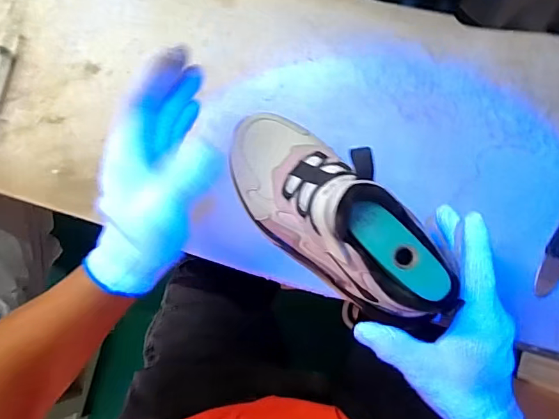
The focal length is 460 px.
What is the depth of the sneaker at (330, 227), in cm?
37.3
